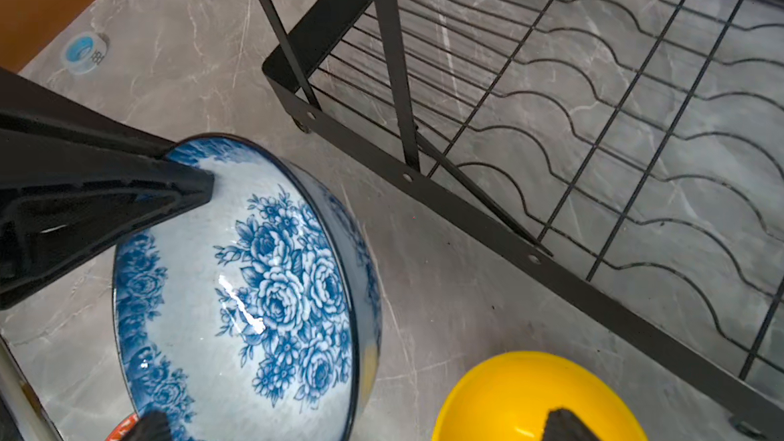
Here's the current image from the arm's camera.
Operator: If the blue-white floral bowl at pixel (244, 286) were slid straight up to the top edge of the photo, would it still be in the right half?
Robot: no
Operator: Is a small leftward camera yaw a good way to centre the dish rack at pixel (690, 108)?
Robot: no
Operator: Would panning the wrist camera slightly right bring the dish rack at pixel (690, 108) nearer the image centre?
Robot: yes
